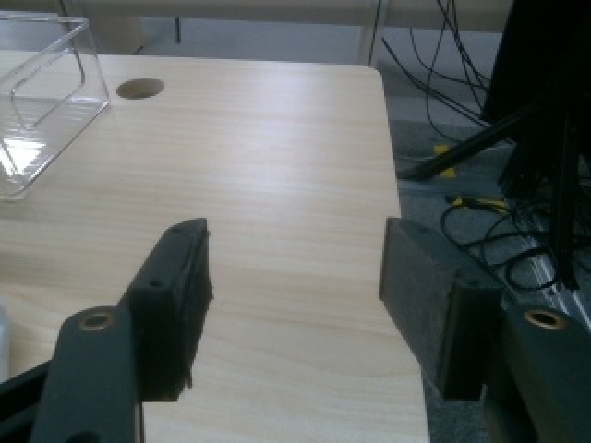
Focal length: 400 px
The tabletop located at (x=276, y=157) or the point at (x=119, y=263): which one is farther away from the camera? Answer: the tabletop located at (x=276, y=157)
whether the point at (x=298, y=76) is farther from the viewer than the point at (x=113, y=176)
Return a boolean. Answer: true
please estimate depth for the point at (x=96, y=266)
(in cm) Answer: 23.9 cm
